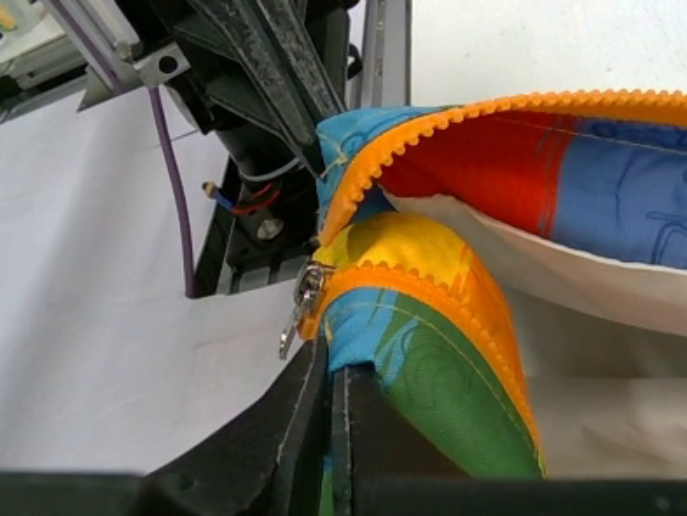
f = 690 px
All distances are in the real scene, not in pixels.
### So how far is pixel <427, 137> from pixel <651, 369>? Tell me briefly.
Best guess: 14.1 centimetres.

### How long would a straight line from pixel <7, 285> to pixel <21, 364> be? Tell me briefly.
Straight line: 12.2 centimetres.

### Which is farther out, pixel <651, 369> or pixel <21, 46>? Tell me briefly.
I'd go with pixel <21, 46>.

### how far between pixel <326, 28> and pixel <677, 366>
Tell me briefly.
Looks like 16.8 centimetres.

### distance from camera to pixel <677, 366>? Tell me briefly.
Approximately 23.8 centimetres.

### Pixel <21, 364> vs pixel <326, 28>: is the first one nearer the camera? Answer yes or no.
no

